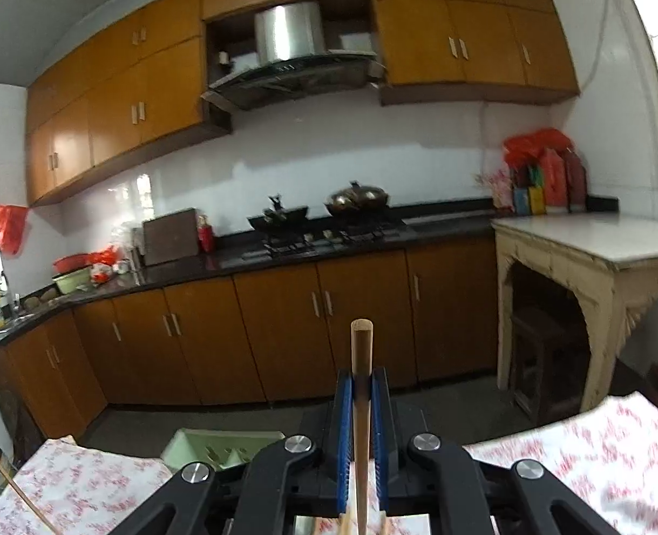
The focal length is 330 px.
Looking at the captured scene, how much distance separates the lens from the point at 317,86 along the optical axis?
5.276ft

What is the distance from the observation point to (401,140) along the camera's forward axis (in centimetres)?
177.0

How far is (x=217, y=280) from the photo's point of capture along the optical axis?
1.42 m

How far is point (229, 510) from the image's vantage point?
0.193 feet

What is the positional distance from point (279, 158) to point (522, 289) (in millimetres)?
1447

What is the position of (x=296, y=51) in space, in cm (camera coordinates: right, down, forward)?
(-18.7, -108.1, 140.6)

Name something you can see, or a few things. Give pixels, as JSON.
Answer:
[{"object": "chopstick", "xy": [361, 429]}]

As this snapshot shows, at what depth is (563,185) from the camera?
53.88 inches

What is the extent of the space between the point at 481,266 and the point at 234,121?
5.190 ft

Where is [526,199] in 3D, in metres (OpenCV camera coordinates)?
(1.074, -0.398, 1.581)

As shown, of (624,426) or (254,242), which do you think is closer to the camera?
(624,426)

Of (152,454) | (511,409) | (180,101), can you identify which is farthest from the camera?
(180,101)

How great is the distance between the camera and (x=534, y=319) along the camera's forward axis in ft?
3.48

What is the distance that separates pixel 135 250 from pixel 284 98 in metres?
1.33

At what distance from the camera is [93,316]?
151.2 cm

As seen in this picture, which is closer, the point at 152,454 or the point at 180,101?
the point at 152,454

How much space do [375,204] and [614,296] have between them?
111.7cm

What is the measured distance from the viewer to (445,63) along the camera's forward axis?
1321 millimetres
